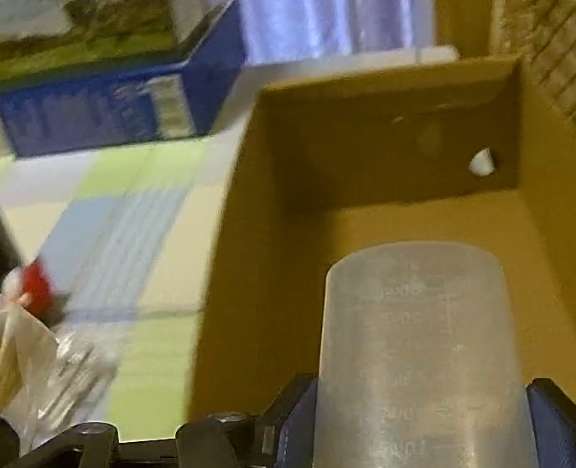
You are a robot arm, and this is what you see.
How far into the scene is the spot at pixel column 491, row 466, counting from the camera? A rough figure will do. Looks like 4 inches.
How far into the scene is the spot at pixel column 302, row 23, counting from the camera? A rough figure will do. Looks like 64 inches.
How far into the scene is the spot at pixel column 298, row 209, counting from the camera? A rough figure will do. Looks like 22 inches.
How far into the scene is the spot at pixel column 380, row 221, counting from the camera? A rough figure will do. Looks like 21 inches.
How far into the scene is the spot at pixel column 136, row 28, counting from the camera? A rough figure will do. Looks like 26 inches.
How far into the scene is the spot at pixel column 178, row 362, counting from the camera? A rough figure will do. Looks like 18 inches.
